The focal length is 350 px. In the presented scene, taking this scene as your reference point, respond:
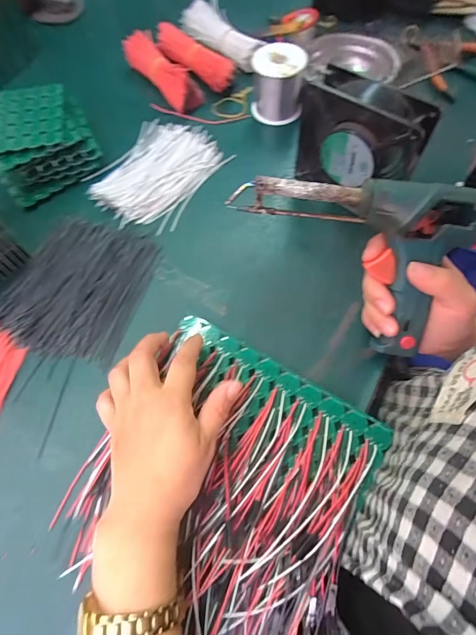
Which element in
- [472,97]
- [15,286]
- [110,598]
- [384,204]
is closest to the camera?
[110,598]

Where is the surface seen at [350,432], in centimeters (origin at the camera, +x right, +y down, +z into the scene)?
(9.6, 9.8, 30.1)

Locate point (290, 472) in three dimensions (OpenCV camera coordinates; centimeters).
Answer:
(4.3, 12.7, 28.9)

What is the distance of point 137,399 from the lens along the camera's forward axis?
264mm

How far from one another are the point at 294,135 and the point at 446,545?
47.4 centimetres

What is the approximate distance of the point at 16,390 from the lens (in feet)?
1.095

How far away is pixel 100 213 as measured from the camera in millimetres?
420

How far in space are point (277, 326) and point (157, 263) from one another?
0.151 meters

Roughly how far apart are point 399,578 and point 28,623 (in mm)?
266

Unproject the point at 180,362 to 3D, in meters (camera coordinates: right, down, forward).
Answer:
(-0.046, 0.036, 0.280)

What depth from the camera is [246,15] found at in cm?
91.9

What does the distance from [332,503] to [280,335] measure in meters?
0.153

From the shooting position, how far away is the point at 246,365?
1.078ft

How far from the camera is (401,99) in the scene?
317 millimetres

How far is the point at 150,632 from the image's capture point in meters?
0.196

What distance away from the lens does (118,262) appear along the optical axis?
0.391m

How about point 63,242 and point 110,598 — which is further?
point 63,242

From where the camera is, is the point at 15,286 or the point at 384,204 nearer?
the point at 384,204

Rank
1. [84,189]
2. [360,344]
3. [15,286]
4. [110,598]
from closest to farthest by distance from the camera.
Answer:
1. [110,598]
2. [360,344]
3. [15,286]
4. [84,189]

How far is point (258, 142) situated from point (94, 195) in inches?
8.91

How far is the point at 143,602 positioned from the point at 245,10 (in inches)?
46.86

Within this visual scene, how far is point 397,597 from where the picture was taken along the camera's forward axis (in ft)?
0.557

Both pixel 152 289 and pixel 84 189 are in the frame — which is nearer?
pixel 152 289
